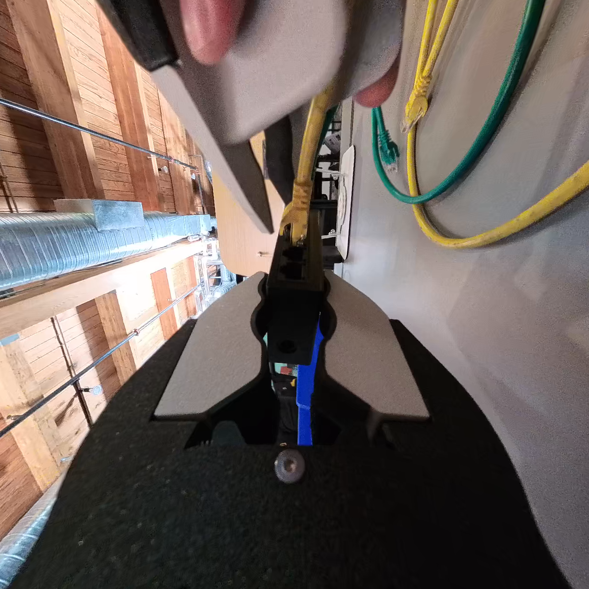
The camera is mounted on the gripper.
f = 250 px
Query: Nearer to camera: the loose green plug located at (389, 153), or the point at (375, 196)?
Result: loose green plug located at (389, 153)
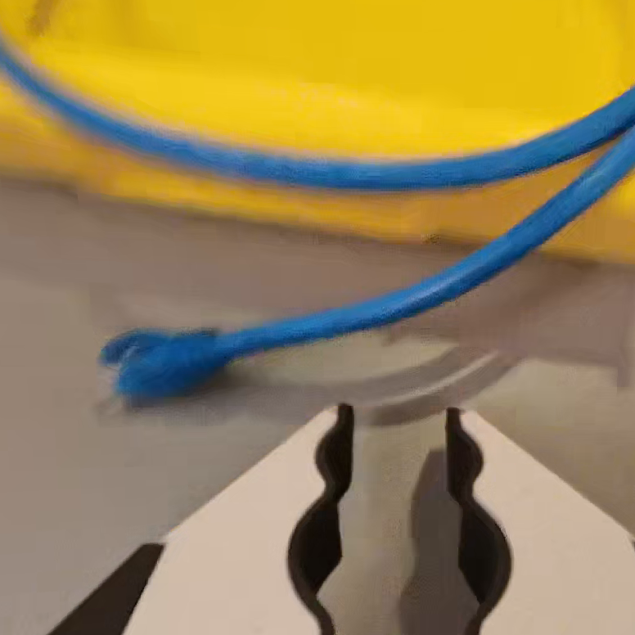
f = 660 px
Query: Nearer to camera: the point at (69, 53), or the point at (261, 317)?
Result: point at (69, 53)
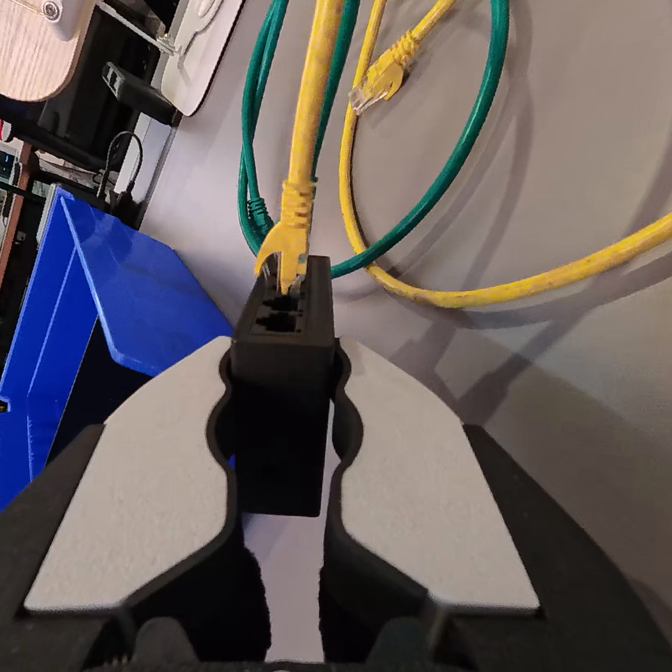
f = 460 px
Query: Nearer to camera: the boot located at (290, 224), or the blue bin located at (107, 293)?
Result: boot
